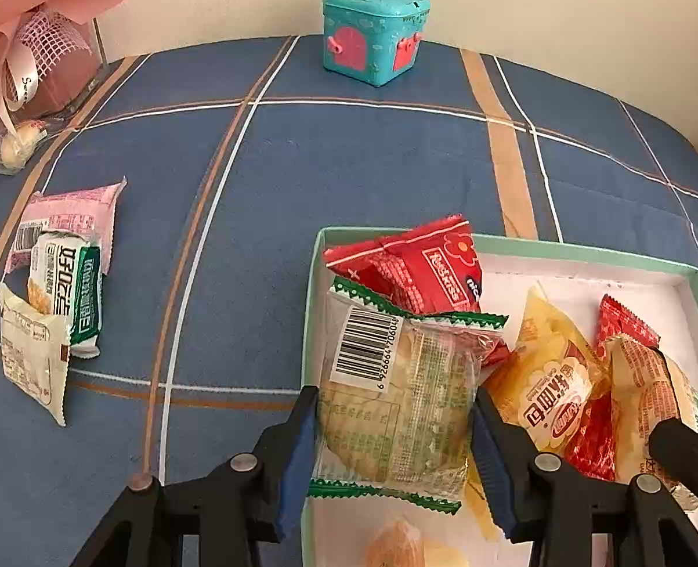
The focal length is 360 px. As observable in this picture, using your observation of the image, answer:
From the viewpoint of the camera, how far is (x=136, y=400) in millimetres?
159

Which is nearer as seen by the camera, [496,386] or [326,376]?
[326,376]

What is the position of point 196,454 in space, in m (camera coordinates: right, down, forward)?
(-0.077, 0.081, 0.149)

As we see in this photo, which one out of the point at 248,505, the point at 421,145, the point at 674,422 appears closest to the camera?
the point at 248,505

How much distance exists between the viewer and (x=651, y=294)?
0.646 feet

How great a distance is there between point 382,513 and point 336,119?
26.2cm

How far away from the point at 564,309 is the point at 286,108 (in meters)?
0.25

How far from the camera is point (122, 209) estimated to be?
21.5cm

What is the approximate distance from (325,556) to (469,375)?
0.11 metres

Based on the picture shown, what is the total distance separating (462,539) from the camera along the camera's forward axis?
130mm

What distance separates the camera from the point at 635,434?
0.10m

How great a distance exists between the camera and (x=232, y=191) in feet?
0.72

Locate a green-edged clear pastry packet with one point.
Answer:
(402,399)

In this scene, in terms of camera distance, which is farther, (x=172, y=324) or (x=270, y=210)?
(x=270, y=210)

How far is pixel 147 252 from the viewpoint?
20.0cm

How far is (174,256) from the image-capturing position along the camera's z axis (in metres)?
0.20

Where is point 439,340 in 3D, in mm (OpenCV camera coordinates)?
(29, 18, 110)

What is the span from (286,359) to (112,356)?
106mm
